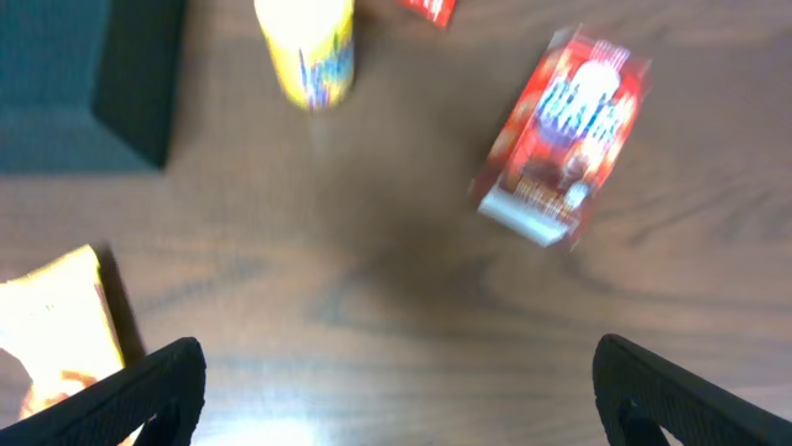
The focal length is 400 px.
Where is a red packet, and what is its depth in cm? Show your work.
Position in the image: (551, 160)
Endpoints: (516, 229), (609, 43)
Apparent size = √((609 − 516)² + (229 − 43)²) = 208 px
True size ≈ 14.5 cm
Depth = focal length × true size / apparent size = 400 × 14.5 / 208 = 27.9 cm
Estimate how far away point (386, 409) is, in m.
0.246
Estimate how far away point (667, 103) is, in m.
0.324
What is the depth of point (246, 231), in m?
0.273
